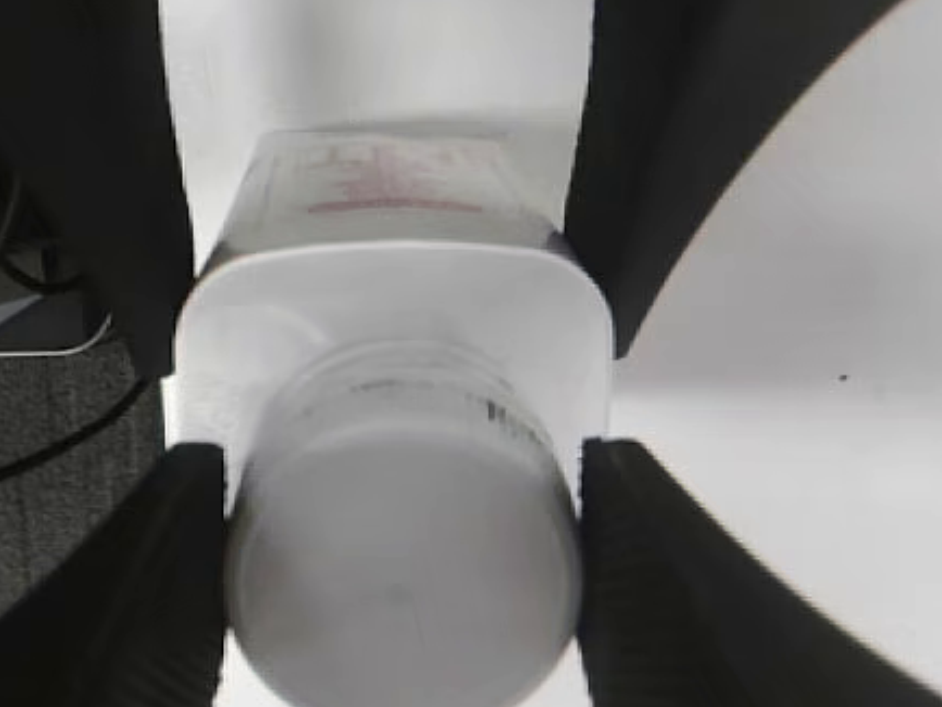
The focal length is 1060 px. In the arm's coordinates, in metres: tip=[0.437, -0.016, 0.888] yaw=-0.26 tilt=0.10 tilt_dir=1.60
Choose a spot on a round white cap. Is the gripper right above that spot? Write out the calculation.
Round white cap: at (402, 588)
Spot straight below the gripper: (407, 524)
Offset right in the image ≈ 0.000 m
Offset up in the image ≈ -0.003 m
Image right, in the arm's axes = (cos(yaw), sin(yaw)) = (cos(-0.26), sin(-0.26)) = (0.966, -0.257)
Image up, in the arm's axes = (-sin(yaw), cos(yaw)) = (0.257, 0.966)
Move = offset right × image right + offset up × image up = 0.000 × (0.966, -0.257) + (-0.003) × (0.257, 0.966) = (-0.001, -0.003) m
New position = tip + move = (0.437, -0.016) + (-0.001, -0.003) = (0.436, -0.019) m
Length of the move = √((-0.001)² + (-0.003)²) = 0.003 m
Lined up (within 0.02 m)? 0.003 < 0.02, so yes
